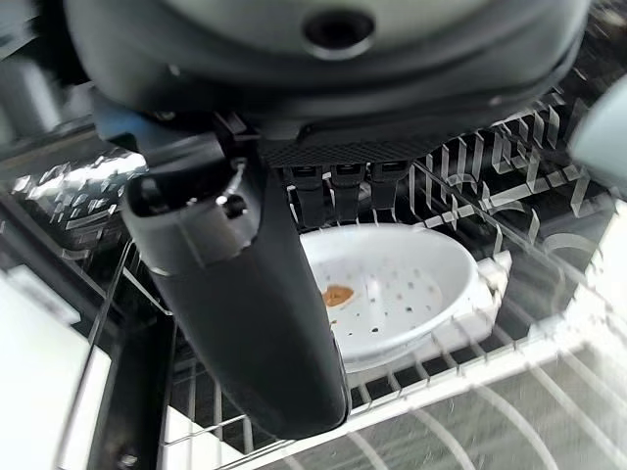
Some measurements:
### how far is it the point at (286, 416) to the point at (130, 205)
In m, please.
0.068 metres

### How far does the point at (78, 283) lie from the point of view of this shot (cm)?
22.0 centimetres

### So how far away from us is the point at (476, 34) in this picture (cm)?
3.9 centimetres

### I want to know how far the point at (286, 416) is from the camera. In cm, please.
8.4 centimetres

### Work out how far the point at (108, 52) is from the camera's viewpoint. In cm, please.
4.4 centimetres

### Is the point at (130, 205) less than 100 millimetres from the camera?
yep

